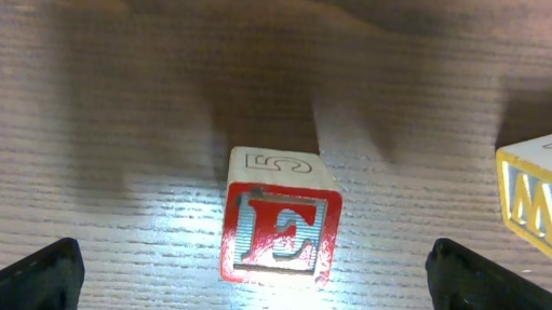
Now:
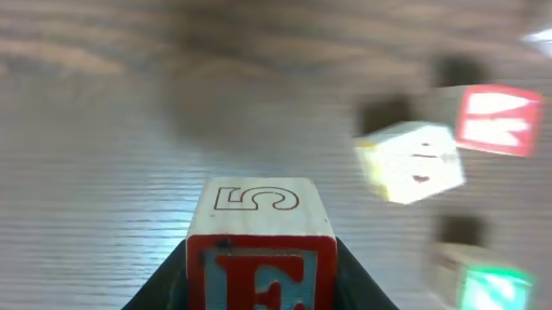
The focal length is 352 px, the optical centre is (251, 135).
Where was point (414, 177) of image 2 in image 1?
out of view
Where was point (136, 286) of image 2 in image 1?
out of view
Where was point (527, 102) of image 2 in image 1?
out of view
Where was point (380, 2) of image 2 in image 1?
out of view
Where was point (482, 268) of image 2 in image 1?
out of view
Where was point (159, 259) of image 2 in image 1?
[176, 293]
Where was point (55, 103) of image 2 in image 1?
[16, 57]
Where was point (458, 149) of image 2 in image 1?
out of view
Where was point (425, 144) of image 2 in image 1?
out of view
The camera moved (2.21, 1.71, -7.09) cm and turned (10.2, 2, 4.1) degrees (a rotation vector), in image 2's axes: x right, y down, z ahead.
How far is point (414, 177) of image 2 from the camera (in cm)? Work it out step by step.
In image 1: out of view, so can't triangulate
Depth by eye ≈ 16.3 cm
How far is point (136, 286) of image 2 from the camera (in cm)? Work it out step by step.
In image 1: out of view, so can't triangulate
Depth by eye ≈ 19.0 cm
